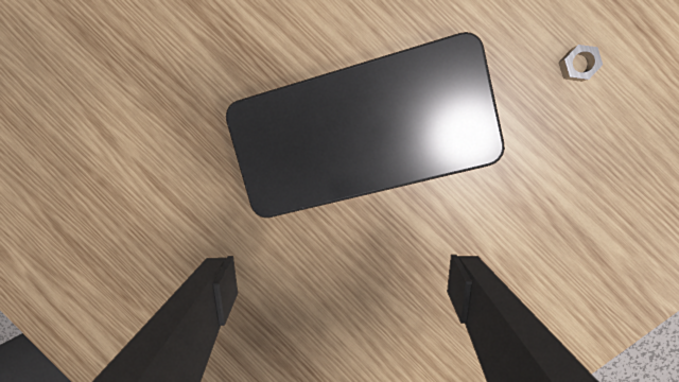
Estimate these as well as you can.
Q1. Could you work out how far sideways the hand needs to shift to line up with the phone in centimetres?
A1. 1.6 cm right

Q2. Give the end-effector-frame move to the nut, all three parts. [centimetres]
A2. 13.0 cm right; 6.2 cm up; 10.1 cm forward

Q3. What two moves in the plane at right angles to the fingers would put the TCP in line with the spot at column 412, row 140 in centimetres?
A3. 4.0 cm right; 2.1 cm up

Q4. In this wrist-cam shot, is the spot at column 242, row 117 on the left or the right side of the fingers?
A4. left

Q5. how far should the hand go to the side and up or down to be in front of the spot at column 640, row 59
[centimetres]
A5. 15.5 cm right; 6.3 cm up

Q6. In the tool frame, what's the up/down move from the current aim to the phone in centimetres?
A6. 2.7 cm up

